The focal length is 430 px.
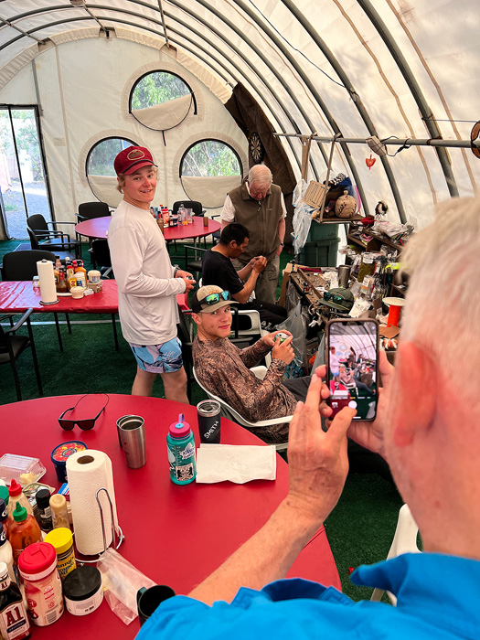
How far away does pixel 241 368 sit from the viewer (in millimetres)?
2756

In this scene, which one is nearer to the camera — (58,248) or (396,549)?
(396,549)

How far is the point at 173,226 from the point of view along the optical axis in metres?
7.89

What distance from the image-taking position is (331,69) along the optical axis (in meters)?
4.65

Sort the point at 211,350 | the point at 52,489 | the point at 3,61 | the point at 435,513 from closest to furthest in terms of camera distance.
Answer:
1. the point at 435,513
2. the point at 52,489
3. the point at 211,350
4. the point at 3,61

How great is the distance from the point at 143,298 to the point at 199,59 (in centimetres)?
929

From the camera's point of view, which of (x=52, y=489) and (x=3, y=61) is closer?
(x=52, y=489)

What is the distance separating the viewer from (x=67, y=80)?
32.6 feet

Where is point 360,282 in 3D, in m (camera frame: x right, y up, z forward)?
(1.15, 0.35, 4.12)

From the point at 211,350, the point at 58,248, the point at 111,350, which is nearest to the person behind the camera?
the point at 211,350

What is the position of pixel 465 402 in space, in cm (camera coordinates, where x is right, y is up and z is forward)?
(28, -10, 54)

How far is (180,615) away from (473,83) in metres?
3.32

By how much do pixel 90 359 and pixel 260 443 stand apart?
3585mm

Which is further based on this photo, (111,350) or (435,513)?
(111,350)

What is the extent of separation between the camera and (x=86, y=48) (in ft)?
32.2

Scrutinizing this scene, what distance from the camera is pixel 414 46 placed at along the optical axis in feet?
10.5

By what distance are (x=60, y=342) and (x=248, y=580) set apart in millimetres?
4900

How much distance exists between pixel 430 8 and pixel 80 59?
952cm

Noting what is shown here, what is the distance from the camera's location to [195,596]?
3.08ft

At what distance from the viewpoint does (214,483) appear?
1754 millimetres

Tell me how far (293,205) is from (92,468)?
7011 millimetres

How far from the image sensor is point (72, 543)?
4.32 ft

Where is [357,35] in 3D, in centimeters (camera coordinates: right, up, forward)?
(103, 252, 381)
